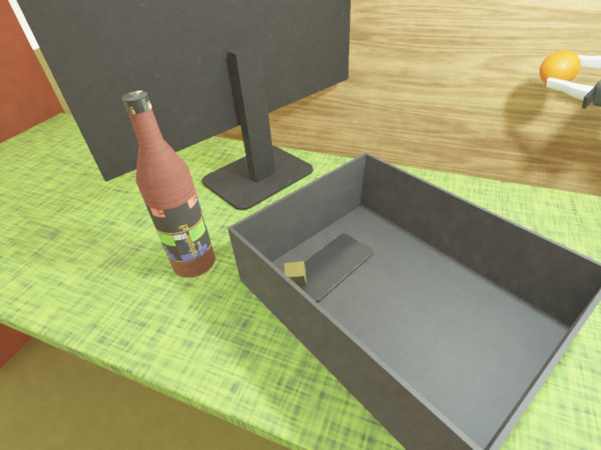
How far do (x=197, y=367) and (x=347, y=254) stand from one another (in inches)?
11.62

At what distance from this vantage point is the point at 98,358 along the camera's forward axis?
51.8cm

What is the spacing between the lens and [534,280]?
0.521 meters

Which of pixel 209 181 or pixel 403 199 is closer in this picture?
pixel 403 199

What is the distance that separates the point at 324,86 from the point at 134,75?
1.442 ft

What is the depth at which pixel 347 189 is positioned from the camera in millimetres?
681

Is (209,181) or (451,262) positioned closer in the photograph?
(451,262)

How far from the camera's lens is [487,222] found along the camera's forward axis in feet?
1.760

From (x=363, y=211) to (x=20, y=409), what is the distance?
1167mm

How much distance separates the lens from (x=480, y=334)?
511mm

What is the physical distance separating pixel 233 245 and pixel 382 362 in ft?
0.926

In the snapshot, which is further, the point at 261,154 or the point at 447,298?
the point at 261,154

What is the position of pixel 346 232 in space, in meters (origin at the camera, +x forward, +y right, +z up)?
(0.682, 0.086, -0.015)

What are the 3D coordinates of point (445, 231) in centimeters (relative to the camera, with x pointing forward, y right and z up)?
(60.5, 24.1, -1.1)

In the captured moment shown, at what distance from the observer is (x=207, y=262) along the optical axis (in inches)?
24.55

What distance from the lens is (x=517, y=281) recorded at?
544mm

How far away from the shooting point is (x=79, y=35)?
49.0cm
